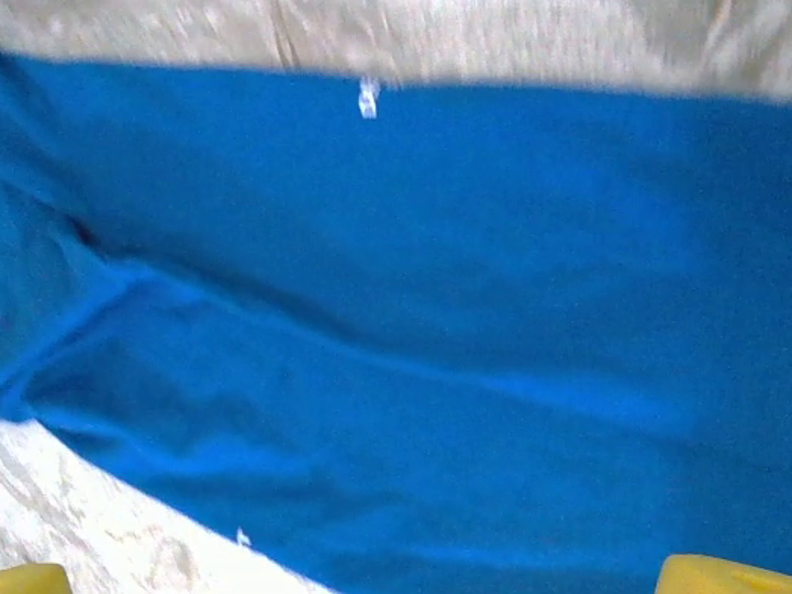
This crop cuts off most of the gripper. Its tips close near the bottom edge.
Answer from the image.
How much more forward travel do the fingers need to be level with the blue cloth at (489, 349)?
Approximately 13.7 centimetres.
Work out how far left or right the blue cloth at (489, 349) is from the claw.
Right by 4.9 centimetres.
